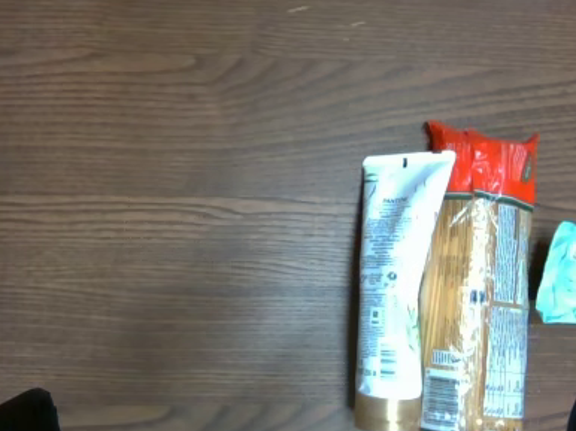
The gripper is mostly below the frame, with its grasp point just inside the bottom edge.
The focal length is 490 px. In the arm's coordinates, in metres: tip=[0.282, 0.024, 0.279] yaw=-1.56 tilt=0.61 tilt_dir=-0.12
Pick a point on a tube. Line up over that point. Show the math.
Tube: at (406, 178)
Going straight down, the gripper lands at: (269, 344)
Error right in the image ≈ 0.102 m
Error up in the image ≈ 0.128 m
Image right, in the arm's axes = (cos(yaw), sin(yaw)) = (cos(-1.56), sin(-1.56)) = (0.011, -1.000)
Image up, in the arm's axes = (-sin(yaw), cos(yaw)) = (1.000, 0.011)
Move = error right × image right + error up × image up = 0.102 × (0.011, -1.000) + 0.128 × (1.000, 0.011) = (0.129, -0.101) m
Goal = tip + move = (0.282, 0.024) + (0.129, -0.101) = (0.411, -0.077) m
Length of the move = √(0.129² + (-0.101)²) = 0.164 m
Lined up to begin with (within 0.02 m)? 0.164 ≥ 0.02, so no
